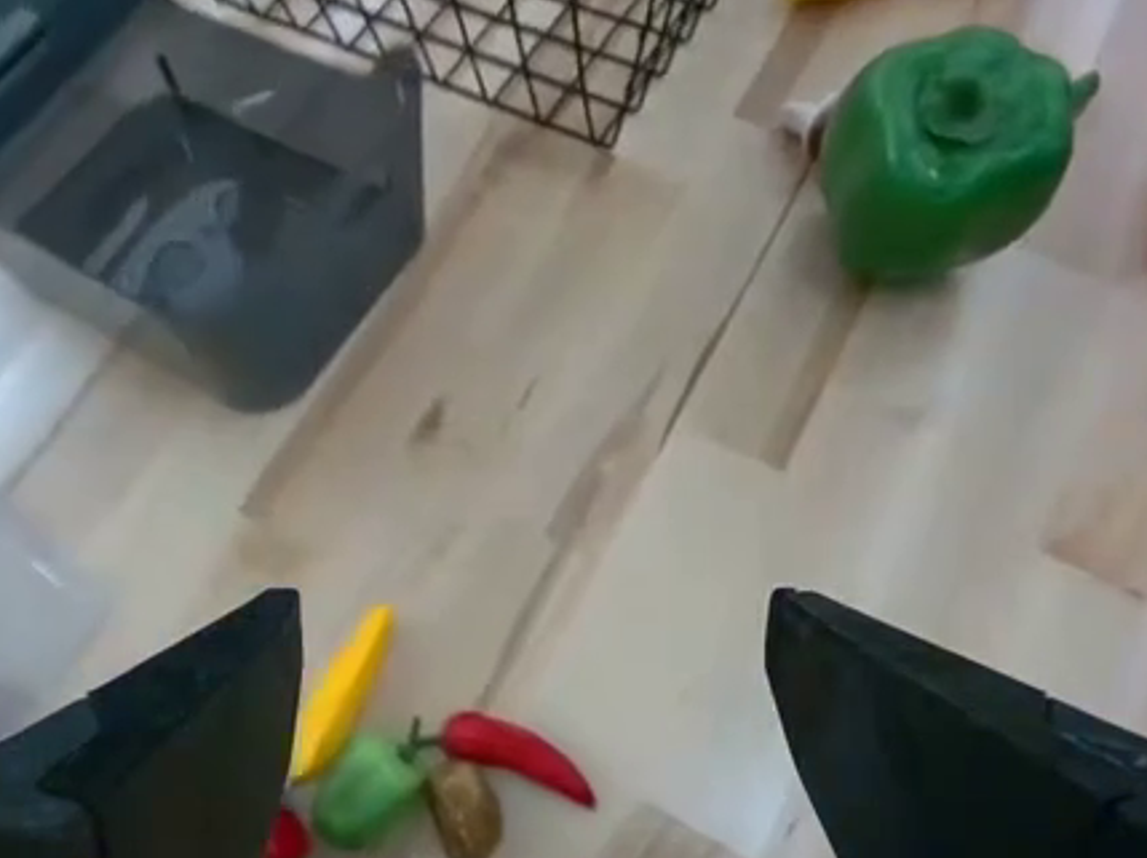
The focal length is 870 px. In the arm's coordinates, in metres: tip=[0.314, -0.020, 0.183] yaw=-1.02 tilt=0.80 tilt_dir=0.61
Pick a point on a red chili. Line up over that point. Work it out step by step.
Red chili: pixel (485, 741)
Where the gripper would land: (531, 787)
Error right in the picture ~ -0.015 m
Error up in the picture ~ 0.013 m
Picture right, in the arm's axes = (cos(yaw), sin(yaw)) = (cos(-1.02), sin(-1.02)) = (0.523, -0.852)
Picture up, in the arm's axes = (-sin(yaw), cos(yaw)) = (0.852, 0.523)
Move = error right * picture right + error up * picture up = -0.015 * (0.523, -0.852) + 0.013 * (0.852, 0.523) = (0.003, 0.020) m
Target = tip + move = (0.314, -0.020) + (0.003, 0.020) = (0.317, 0.000) m
Distance to move = sqrt(0.003**2 + 0.020**2) = 0.02022 m
Lined up already (within 0.02 m)? 0.02022 >= 0.02, so no
